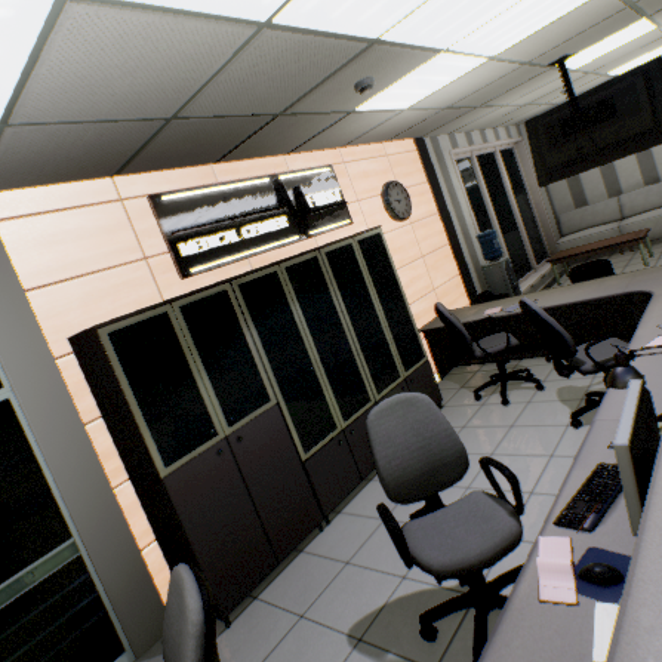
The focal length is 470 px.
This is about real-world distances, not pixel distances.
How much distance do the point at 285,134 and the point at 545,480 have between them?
142 inches

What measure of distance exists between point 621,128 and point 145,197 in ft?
16.4

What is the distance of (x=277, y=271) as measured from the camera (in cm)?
405

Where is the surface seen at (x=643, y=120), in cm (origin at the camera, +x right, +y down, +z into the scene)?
(327, -222, 500)

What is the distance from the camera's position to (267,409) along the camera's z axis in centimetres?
375

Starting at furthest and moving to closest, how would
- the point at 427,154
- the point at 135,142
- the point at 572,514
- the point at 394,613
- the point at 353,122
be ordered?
the point at 427,154
the point at 353,122
the point at 135,142
the point at 394,613
the point at 572,514

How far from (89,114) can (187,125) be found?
0.79 m

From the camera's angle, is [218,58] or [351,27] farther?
[351,27]

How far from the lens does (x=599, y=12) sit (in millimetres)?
4291

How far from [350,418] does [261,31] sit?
3142mm

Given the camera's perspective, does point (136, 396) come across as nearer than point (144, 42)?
No

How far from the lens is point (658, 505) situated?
1273 mm

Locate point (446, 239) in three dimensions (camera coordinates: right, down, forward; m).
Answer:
(1.78, -1.44, 7.36)

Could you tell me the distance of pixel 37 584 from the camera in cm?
299

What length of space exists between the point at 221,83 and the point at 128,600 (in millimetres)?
3464

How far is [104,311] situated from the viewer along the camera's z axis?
11.5 feet

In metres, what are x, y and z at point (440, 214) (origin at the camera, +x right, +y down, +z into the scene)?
(1.68, -1.81, 7.29)

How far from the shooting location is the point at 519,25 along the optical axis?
3803 mm

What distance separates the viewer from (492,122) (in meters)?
8.48

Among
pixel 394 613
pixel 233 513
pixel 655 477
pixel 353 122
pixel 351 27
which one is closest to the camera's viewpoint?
pixel 655 477

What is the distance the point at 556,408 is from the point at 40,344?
4383 millimetres

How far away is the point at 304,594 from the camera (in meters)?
3.33

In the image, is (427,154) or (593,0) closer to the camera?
(593,0)
